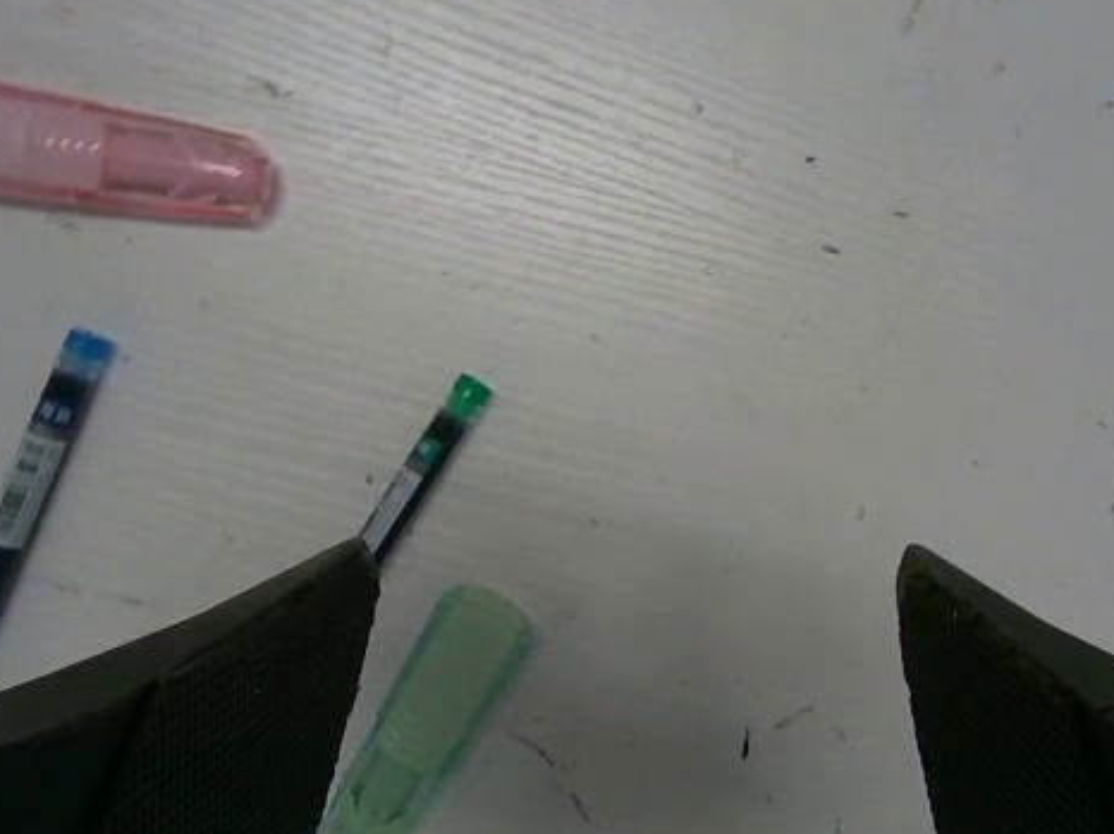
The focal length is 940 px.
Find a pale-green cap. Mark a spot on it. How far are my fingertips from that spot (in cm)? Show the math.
Where the fingertips would meet: pixel (632, 563), depth: about 14.9 cm
Pale-green cap: pixel (421, 727), depth: about 24.8 cm
Ahead = object depth - fingertip depth = 24.8 - 14.9 = 9.9 cm
Right of the fingertips: about -6.0 cm
Down from the fingertips: about 5.5 cm
Straight-line distance = sqrt(ahead^2 + right^2 + down^2) = sqrt(9.9^2 + (-6.0)^2 + 5.5^2) = 12.8 cm
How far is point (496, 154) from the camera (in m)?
0.245
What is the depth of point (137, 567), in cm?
24.6
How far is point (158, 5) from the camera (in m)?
0.231
